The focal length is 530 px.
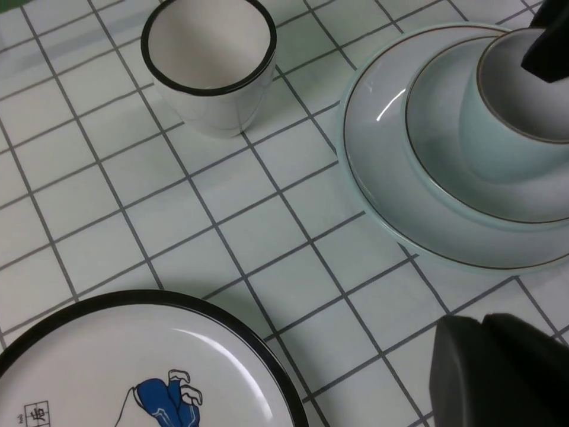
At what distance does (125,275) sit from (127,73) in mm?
151

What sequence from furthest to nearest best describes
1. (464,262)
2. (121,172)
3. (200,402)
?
(121,172)
(464,262)
(200,402)

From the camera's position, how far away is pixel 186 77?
0.323m

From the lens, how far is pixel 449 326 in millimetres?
110

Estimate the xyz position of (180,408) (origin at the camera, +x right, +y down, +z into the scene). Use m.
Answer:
(-0.057, 0.107, 0.290)

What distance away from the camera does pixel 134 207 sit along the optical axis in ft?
1.126

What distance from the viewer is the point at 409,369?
0.307 metres

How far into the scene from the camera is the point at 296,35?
0.399 meters

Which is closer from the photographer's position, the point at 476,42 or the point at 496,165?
the point at 496,165

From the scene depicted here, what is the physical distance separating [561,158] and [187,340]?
22.1 cm

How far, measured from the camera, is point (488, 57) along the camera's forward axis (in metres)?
0.287

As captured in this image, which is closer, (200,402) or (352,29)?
(200,402)

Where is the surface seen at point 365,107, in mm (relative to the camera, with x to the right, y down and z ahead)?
(54, -71, 358)

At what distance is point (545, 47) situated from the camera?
28.2 centimetres

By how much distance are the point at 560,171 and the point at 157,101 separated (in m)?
0.264

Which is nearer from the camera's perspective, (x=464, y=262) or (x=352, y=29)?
(x=464, y=262)

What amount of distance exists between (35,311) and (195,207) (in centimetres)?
11.4

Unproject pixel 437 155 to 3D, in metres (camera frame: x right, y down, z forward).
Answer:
(0.095, -0.036, 0.338)

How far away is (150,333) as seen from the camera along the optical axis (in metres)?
0.302

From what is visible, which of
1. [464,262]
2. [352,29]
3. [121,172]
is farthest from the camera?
[352,29]

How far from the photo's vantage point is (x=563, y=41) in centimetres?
27.3

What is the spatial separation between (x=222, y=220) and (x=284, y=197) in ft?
0.142

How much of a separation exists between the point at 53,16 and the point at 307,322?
0.970ft
